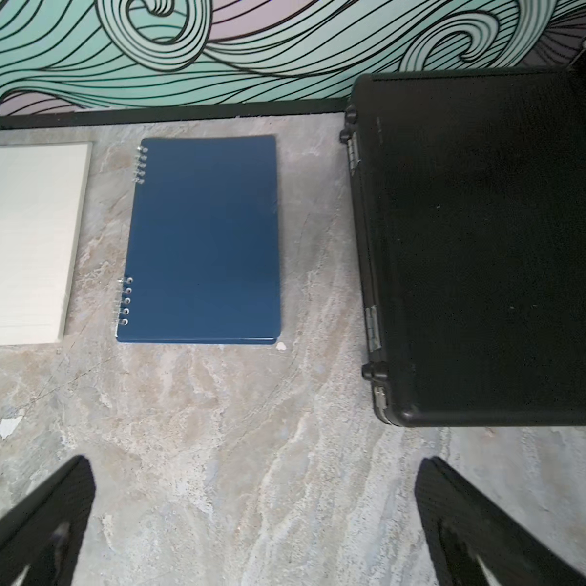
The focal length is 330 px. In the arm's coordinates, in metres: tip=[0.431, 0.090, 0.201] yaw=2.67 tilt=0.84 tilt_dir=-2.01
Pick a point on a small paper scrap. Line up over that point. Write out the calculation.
Small paper scrap: pixel (10, 426)
Going straight down, the gripper lands at: (255, 444)
Error right in the picture ~ -0.215 m
Error up in the picture ~ 0.010 m
Picture right, in the arm's axes = (cos(yaw), sin(yaw)) = (cos(2.67), sin(2.67)) = (-0.891, 0.454)
Picture up, in the arm's axes = (-sin(yaw), cos(yaw)) = (-0.454, -0.891)
Move = error right * picture right + error up * picture up = -0.215 * (-0.891, 0.454) + 0.010 * (-0.454, -0.891) = (0.187, -0.107) m
Target = tip + move = (0.431, 0.090) + (0.187, -0.107) = (0.618, -0.017) m
Length of the move = sqrt(0.187**2 + (-0.107)**2) = 0.215 m
Lined up to begin with (within 0.02 m)? 0.215 >= 0.02, so no
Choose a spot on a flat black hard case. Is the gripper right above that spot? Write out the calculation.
Flat black hard case: pixel (508, 243)
Going straight down, the gripper lands at: (255, 444)
Error right in the picture ~ 0.200 m
Error up in the picture ~ 0.141 m
Picture right, in the arm's axes = (cos(yaw), sin(yaw)) = (cos(2.67), sin(2.67)) = (-0.891, 0.454)
Picture up, in the arm's axes = (-sin(yaw), cos(yaw)) = (-0.454, -0.891)
Move = error right * picture right + error up * picture up = 0.200 * (-0.891, 0.454) + 0.141 * (-0.454, -0.891) = (-0.242, -0.035) m
Target = tip + move = (0.431, 0.090) + (-0.242, -0.035) = (0.189, 0.055) m
Length of the move = sqrt((-0.242)**2 + (-0.035)**2) = 0.245 m
Lined up (within 0.02 m)? 0.245 >= 0.02, so no
